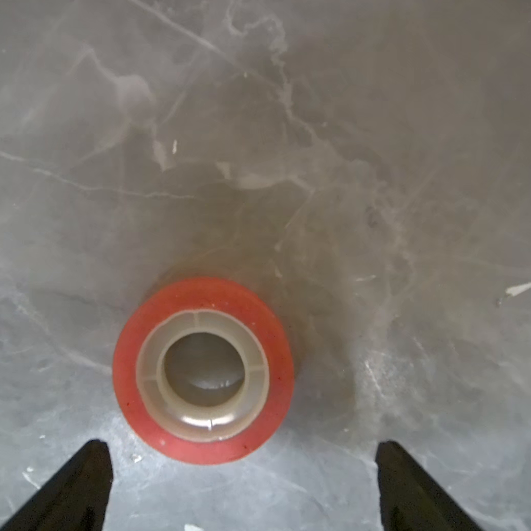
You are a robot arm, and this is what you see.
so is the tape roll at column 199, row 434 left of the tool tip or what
yes
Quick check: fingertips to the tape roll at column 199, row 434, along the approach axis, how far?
~12mm
